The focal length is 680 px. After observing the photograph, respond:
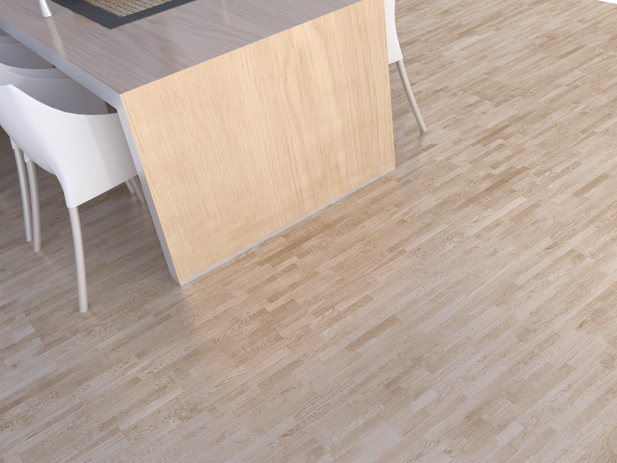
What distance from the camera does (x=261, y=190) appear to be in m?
2.39

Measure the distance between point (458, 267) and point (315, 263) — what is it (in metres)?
0.48

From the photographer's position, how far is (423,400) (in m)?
1.82

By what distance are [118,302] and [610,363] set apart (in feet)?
5.06

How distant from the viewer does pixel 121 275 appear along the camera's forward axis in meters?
2.45

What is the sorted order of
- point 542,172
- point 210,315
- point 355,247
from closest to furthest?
point 210,315, point 355,247, point 542,172

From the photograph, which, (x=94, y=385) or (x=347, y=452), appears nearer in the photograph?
(x=347, y=452)

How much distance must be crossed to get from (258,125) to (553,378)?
119 centimetres

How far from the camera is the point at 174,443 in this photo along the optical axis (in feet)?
5.97

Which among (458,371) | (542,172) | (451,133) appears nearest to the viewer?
(458,371)

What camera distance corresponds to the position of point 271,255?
243 centimetres

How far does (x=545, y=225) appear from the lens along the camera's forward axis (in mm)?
2350

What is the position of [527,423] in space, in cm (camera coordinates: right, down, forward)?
(55, 48, 172)

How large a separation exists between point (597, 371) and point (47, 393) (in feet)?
5.11

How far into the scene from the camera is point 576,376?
5.96 ft

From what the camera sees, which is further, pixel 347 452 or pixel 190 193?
pixel 190 193

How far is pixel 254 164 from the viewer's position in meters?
2.33

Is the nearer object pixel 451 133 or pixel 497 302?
pixel 497 302

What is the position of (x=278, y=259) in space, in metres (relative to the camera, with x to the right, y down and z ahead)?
(-0.11, 0.10, 2.40)

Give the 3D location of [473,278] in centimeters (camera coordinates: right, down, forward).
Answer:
(53, 15, 218)

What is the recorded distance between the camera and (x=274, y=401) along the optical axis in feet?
6.20

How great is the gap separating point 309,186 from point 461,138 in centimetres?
79

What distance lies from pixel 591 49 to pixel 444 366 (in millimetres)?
2284
